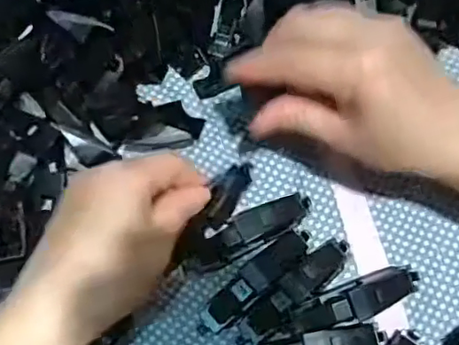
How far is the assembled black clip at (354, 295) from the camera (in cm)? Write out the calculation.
Endpoints: (290, 328), (418, 275)
Real size ≈ 7.7 cm
Apparent size = √((418 - 290)² + (328 - 275)²) = 139 px
Focal length ≈ 580 px
Distance from the camera = focal length × real size / apparent size = 580 × 7.7 / 139 = 32.1 cm
